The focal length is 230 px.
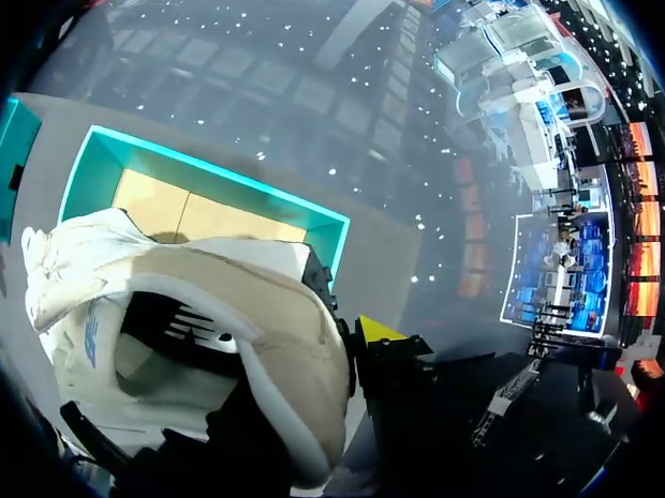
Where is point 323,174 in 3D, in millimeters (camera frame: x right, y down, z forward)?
(-17, -141, 412)

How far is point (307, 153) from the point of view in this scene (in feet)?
1.300

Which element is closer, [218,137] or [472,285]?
[218,137]

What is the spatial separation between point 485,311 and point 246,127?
97.8 centimetres

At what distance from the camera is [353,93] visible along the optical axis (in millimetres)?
436

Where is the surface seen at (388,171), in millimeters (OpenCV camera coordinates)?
(127, -173, 481)

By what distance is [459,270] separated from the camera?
62.0 centimetres

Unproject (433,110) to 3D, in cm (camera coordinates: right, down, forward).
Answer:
(31.9, -43.1, 56.7)

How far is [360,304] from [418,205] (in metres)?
0.280

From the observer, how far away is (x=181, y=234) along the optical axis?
30.2cm

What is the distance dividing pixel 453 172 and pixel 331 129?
414 mm

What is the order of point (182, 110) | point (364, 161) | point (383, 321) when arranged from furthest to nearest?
point (383, 321)
point (364, 161)
point (182, 110)

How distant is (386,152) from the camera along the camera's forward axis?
47.7cm

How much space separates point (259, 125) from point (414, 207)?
1.282ft

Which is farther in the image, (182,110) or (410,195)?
(410,195)

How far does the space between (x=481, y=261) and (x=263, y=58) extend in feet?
2.909

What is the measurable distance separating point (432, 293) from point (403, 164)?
1.133 ft

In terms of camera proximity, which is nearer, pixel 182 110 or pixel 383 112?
pixel 182 110

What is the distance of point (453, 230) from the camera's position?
1.959 feet

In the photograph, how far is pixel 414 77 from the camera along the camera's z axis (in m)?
0.534

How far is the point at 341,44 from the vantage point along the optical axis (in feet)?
1.367

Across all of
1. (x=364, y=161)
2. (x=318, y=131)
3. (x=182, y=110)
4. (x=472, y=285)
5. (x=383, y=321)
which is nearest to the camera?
(x=182, y=110)

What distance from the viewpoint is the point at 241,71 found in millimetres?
324
